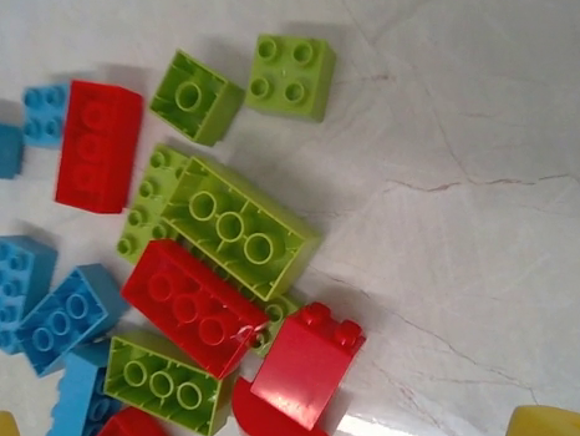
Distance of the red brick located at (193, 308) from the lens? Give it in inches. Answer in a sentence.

Relative to the camera, the red brick located at (193, 308) sits at a depth of 8.6 inches.

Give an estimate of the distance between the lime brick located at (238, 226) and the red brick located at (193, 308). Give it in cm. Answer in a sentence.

A string stretched from the lime brick located at (238, 226) to the red brick located at (193, 308) would measure 4.3 centimetres.

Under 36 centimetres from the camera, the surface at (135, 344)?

Yes

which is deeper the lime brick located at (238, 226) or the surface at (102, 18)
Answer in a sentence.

Of the pair the lime brick located at (238, 226) and the surface at (102, 18), the one farther out is the surface at (102, 18).

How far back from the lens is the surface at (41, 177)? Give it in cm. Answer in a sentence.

The range from the camera to the surface at (41, 177) is 28.2 centimetres.

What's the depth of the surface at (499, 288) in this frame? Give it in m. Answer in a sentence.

The surface at (499, 288) lies at roughly 0.205 metres from the camera.

